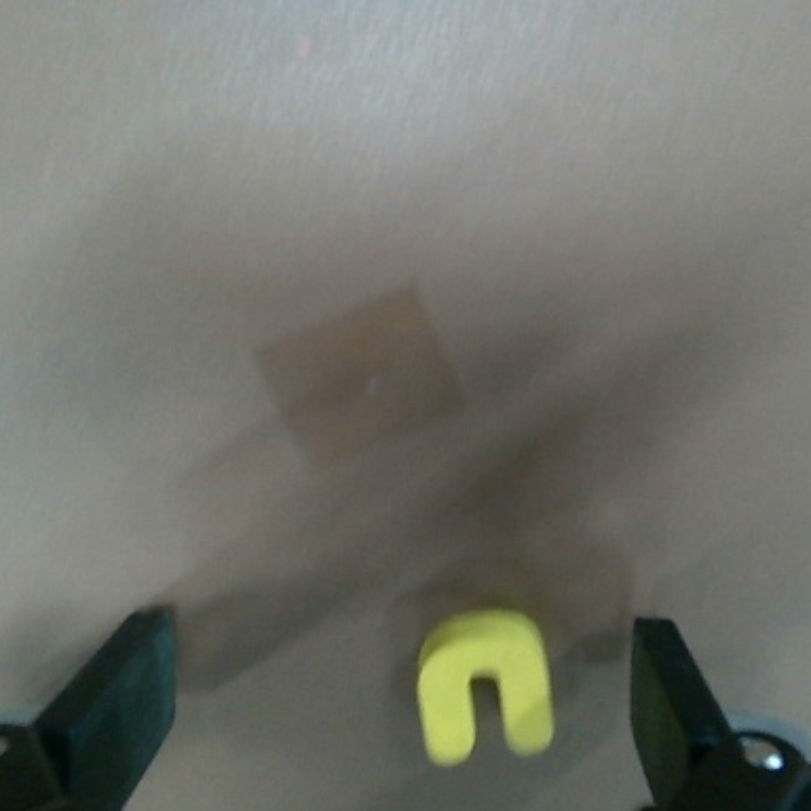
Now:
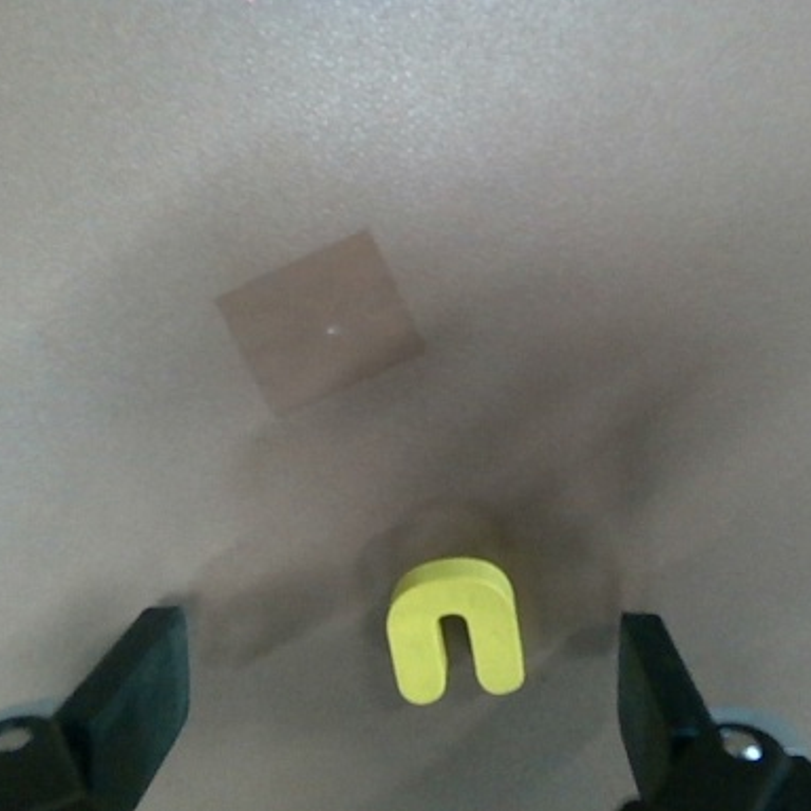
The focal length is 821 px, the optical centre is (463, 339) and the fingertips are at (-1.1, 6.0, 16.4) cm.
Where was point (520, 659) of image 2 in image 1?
[550, 718]
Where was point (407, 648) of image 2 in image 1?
[437, 708]
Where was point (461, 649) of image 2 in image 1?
[490, 707]
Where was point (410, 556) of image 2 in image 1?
[440, 606]
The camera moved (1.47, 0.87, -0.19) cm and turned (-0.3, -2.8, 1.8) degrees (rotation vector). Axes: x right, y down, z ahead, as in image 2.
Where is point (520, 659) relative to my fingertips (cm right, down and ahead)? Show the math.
Same point in image 1: (550, 718)
Lens distortion: small
Corrected for the turn = (550, 718) rotated by (0.3, 2.8, -1.8) degrees = (602, 712)
Disparity in x = 602 - 520 = 82 px
Pixels from centre = 602 - 463 = 139 px
Depth = (focal length * move right - pixels from centre * move ahead) / disparity = (821 * 1.47 - 139 * (-0.19)) / 82 = (1206.87 - (-26.41)) / 82 = 1233.28 / 82 = 15.0 cm
Right of the camera = (x - centre x) * depth / focal length = (520 - 463) * 15.0 / 821 = 1.0 cm
Down from the camera = (y - centre y) * depth / focal length = (659 - 339) * 15.0 / 821 = 5.8 cm
From the fingertips = (right, down, depth) - fingertips = (1.0, 5.8, 15.0) - (-1.1, 6.0, 16.4) = (2.1, -0.2, -1.4) cm
Between the fingers? maybe
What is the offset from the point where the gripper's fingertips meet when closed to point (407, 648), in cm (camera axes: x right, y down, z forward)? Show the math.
Same point in image 1: (437, 708)
Lens distortion: small
Corrected for the turn = (437, 708) rotated by (0.3, 2.8, -1.8) degrees = (489, 703)
Disparity in x = 489 - 407 = 82 px
Pixels from centre = 489 - 463 = 26 px
Depth = (focal length * move right - pixels from centre * move ahead) / disparity = (821 * 1.47 - 26 * (-0.19)) / 82 = (1206.87 - (-4.94)) / 82 = 1211.81 / 82 = 14.8 cm
Right of the camera = (x - centre x) * depth / focal length = (407 - 463) * 14.8 / 821 = -1.0 cm
Down from the camera = (y - centre y) * depth / focal length = (648 - 339) * 14.8 / 821 = 5.6 cm
From the fingertips = (right, down, depth) - fingertips = (-1.0, 5.6, 14.8) - (-1.1, 6.0, 16.4) = (0.1, -0.4, -1.6) cm
Between the fingers? yes
